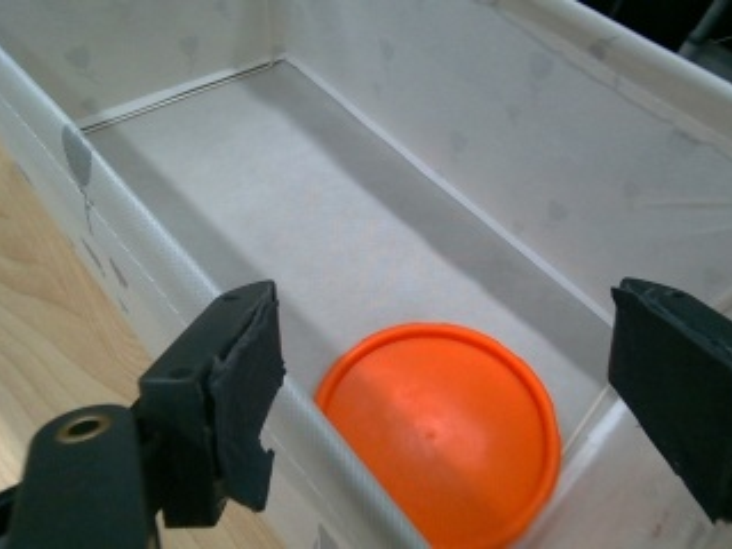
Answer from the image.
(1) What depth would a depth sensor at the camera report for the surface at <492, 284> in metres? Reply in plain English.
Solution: Depth: 0.382 metres.
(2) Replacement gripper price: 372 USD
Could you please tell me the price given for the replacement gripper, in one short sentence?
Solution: The replacement gripper is priced at 372 USD.
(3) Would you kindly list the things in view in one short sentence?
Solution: In view are an orange disc, a pale box, two dark gripper fingers and a wood-look surface.
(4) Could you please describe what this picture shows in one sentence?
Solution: A dark two-fingered gripper is positioned over a pale fabric-like box with an orange round disc lying inside it, on a wood-look surface.
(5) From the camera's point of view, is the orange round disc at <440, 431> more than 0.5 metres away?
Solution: Nope.
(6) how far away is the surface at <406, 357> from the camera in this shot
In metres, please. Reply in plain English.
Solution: Close to 0.333 metres.
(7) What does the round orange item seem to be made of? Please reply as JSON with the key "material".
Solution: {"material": "plastic or rubber"}
